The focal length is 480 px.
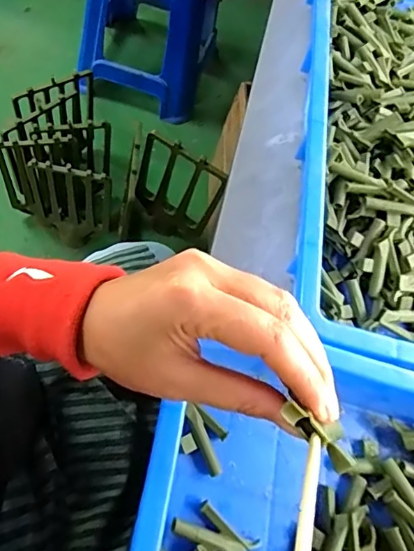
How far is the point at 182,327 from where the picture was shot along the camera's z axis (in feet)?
0.774

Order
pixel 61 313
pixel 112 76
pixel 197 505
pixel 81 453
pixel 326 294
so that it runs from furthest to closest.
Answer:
1. pixel 112 76
2. pixel 81 453
3. pixel 326 294
4. pixel 197 505
5. pixel 61 313

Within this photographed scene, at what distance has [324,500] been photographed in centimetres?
43.8

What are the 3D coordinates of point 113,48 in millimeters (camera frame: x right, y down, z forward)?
(-310, -767, 1459)

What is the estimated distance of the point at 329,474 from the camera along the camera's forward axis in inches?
17.68

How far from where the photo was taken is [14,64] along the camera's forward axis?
1.351 metres

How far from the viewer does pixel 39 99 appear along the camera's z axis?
3.182ft

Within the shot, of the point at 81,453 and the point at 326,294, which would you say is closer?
the point at 326,294

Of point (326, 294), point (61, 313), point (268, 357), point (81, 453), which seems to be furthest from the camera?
point (81, 453)

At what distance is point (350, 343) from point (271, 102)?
0.320 meters

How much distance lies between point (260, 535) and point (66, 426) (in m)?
0.233

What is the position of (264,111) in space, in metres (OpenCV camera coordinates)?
(0.069, -0.203, 0.575)

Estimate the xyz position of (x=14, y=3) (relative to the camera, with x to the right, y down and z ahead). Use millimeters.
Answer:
(-668, -943, 1416)

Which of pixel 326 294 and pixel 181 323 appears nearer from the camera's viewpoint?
pixel 181 323

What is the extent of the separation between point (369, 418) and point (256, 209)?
0.691ft

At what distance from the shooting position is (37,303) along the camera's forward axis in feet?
0.879

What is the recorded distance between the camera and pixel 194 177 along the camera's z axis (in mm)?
1033

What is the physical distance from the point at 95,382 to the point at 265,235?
10.20 inches

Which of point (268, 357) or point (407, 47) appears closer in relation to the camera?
point (268, 357)

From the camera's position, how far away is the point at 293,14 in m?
0.643

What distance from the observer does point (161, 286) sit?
9.42 inches

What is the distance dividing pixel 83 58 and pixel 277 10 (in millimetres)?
744
